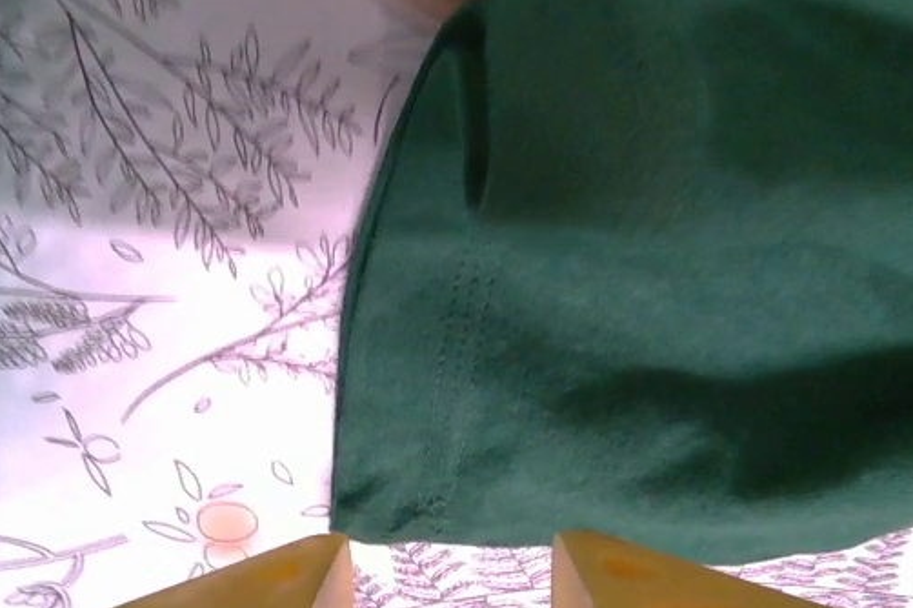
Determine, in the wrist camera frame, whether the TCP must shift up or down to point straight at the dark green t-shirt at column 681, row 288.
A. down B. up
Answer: B. up
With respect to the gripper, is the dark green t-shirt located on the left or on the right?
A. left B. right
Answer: B. right
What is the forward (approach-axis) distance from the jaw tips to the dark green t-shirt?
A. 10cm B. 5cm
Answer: B. 5cm
